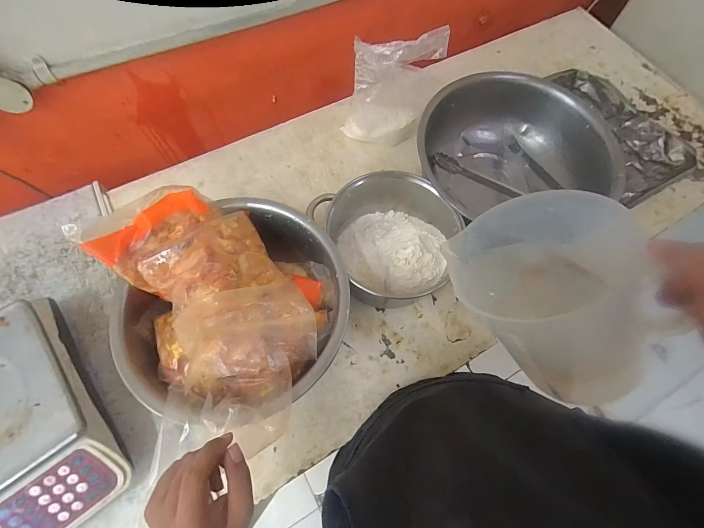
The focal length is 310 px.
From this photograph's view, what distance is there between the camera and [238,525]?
29.3cm

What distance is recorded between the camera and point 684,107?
81.4 centimetres

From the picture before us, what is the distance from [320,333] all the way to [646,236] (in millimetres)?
746

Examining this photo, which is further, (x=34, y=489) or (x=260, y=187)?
(x=260, y=187)

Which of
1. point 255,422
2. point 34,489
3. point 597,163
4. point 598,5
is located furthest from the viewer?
point 598,5

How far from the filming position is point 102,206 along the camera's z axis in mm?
667

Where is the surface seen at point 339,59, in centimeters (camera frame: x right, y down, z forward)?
(-3.5, -55.9, 86.2)

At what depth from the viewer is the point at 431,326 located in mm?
600

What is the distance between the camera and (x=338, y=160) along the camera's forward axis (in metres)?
0.723

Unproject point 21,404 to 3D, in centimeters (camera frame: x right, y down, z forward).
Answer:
(-44.1, 18.8, 42.0)

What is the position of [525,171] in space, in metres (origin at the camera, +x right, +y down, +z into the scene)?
(0.390, -0.208, 0.708)

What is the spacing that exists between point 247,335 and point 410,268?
0.291m

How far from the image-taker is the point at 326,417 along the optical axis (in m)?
0.532

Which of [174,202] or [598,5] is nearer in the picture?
[174,202]

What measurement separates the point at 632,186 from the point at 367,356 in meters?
0.698

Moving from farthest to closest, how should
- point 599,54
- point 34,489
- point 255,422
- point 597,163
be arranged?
point 599,54, point 597,163, point 34,489, point 255,422

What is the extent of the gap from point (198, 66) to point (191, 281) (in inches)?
21.51

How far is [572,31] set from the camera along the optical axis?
88.4 centimetres

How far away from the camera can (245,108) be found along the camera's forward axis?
33.21 inches

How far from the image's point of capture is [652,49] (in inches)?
39.76

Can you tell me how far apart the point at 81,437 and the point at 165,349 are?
14.4 cm

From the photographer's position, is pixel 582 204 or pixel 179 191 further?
pixel 179 191

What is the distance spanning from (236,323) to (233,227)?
0.521 feet
